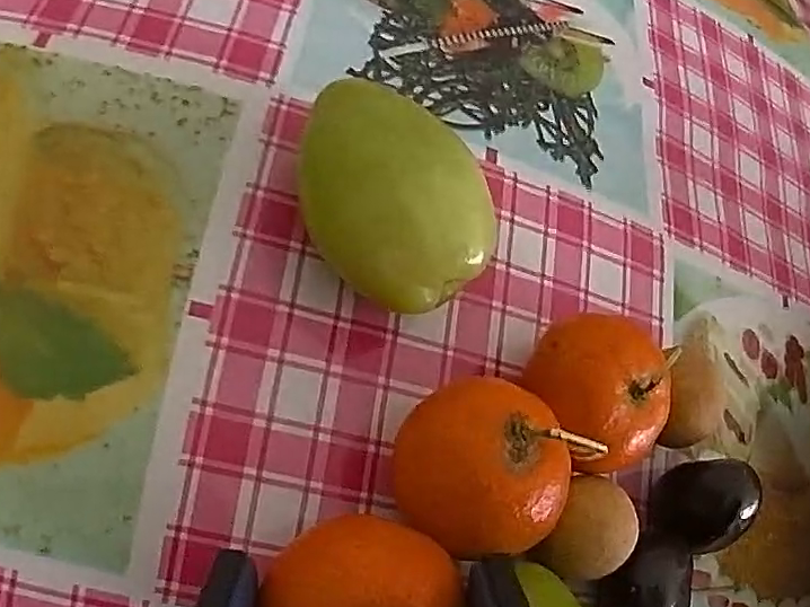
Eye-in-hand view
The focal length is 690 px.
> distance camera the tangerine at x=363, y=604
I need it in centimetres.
11.1 cm
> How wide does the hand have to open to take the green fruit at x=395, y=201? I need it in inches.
1.8 in
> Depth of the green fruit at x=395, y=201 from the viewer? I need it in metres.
0.132 m
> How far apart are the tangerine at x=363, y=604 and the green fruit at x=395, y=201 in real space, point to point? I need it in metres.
0.075 m
